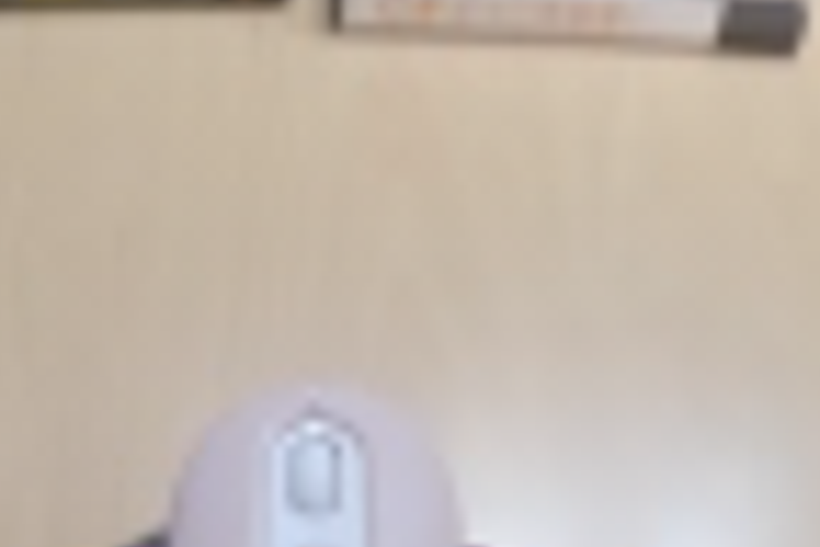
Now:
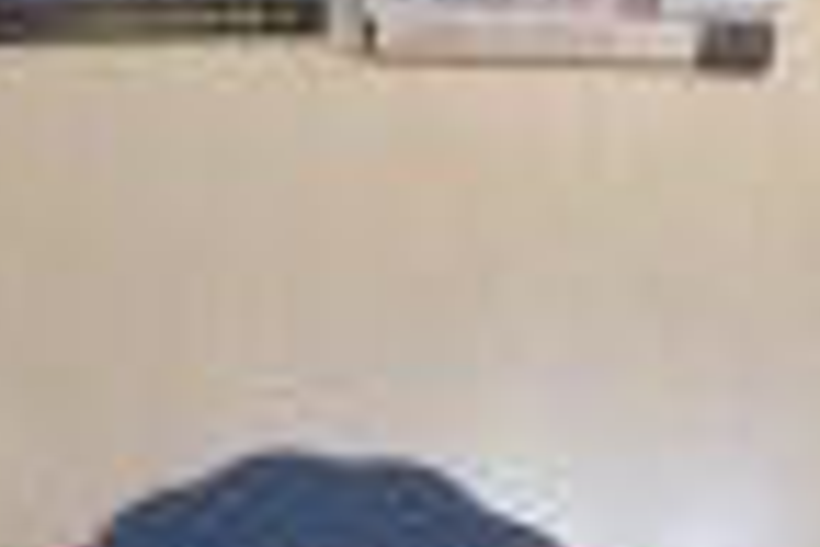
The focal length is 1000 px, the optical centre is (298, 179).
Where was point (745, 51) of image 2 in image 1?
[772, 30]
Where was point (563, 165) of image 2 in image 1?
[562, 161]
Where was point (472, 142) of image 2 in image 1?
[455, 132]
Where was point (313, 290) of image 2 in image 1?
[259, 314]
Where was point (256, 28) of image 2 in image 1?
out of view
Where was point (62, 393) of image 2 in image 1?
out of view
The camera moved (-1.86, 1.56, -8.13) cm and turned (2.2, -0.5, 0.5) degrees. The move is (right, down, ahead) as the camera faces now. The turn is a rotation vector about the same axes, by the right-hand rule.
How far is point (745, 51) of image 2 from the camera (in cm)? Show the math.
Same point in image 1: (772, 30)
Lens distortion: too large to triangulate
Estimated depth ≈ 59.3 cm
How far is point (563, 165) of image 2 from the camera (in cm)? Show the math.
Same point in image 1: (562, 161)
Lens distortion: small
Corrected for the turn = (562, 161) rotated by (-2.2, 0.5, -0.5) degrees = (571, 197)
Disparity in y = 197 - 165 = 32 px
Pixels from centre = 197 - 179 = 18 px
Depth = (focal length * move down - pixels from centre * move ahead) / disparity = (1000 * 1.56 - 18 * (-8.13)) / 32 = (1560 - (-146.34)) / 32 = 1706.34 / 32 = 53.3 cm
